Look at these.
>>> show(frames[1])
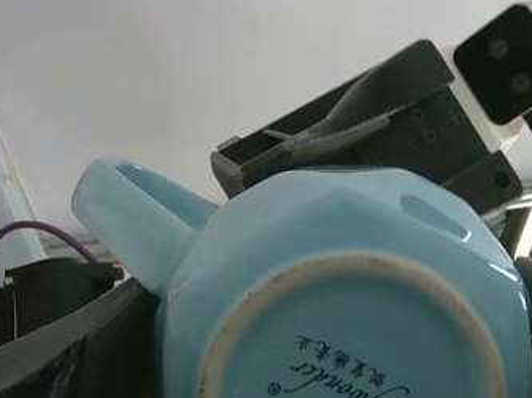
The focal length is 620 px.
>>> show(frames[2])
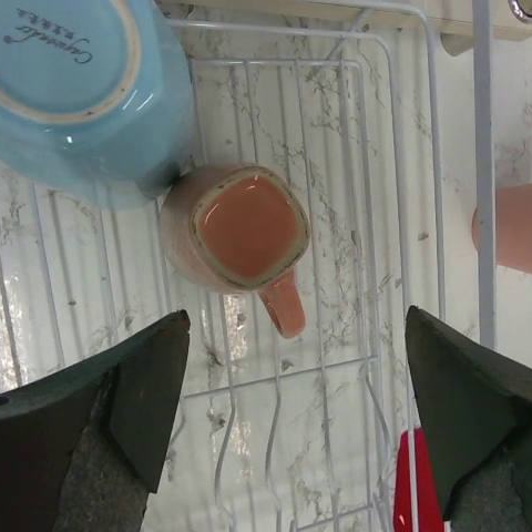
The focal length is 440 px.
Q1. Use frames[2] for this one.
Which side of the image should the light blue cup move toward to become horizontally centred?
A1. right

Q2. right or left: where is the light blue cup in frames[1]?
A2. right

